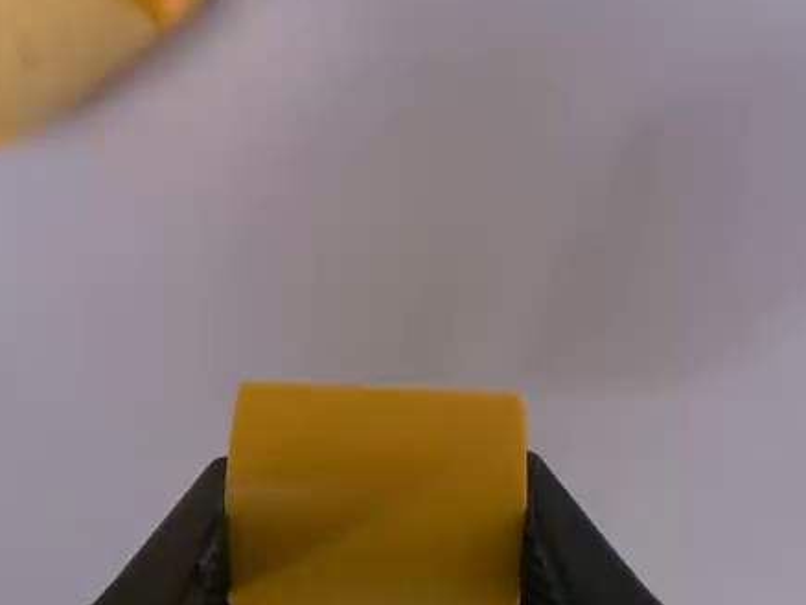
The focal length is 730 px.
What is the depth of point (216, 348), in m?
0.16
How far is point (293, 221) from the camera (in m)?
0.15
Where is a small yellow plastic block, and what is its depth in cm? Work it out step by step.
Position in the image: (376, 501)
Opposite edges: (229, 525), (521, 525)
Apparent size = 521 − 229 = 292 px
Actual size ≈ 3.1 cm
Distance from the camera = focal length × actual size ÷ apparent size = 730 × 3.1 ÷ 292 = 7.8 cm
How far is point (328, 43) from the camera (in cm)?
13.6
